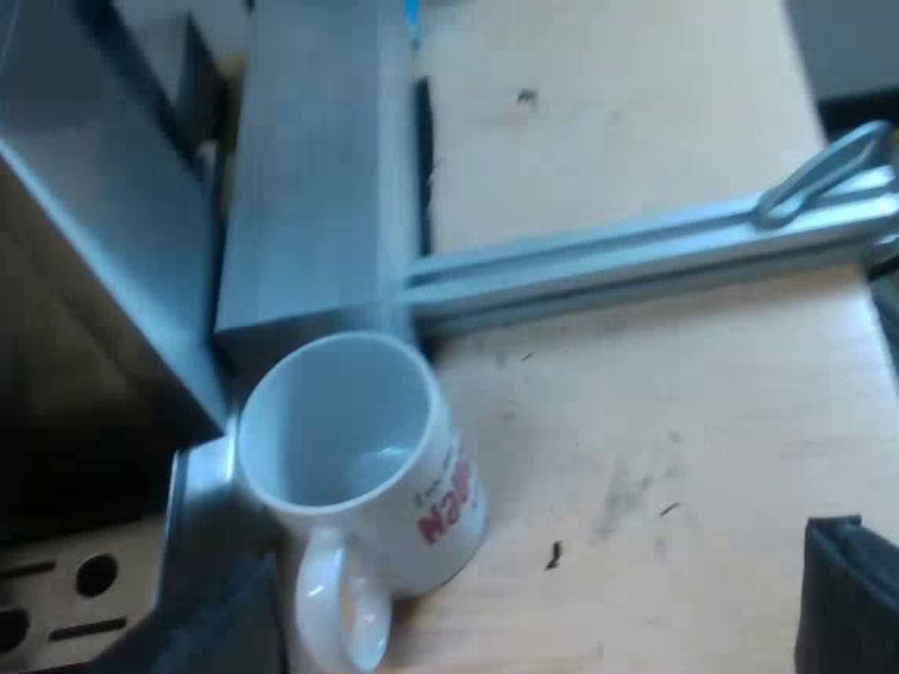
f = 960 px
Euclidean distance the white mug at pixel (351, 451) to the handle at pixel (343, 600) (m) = 0.082
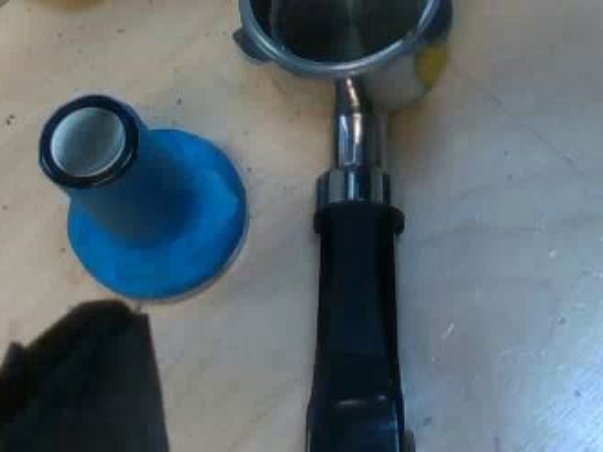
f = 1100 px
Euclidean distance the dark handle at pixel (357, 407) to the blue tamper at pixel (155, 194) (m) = 0.076
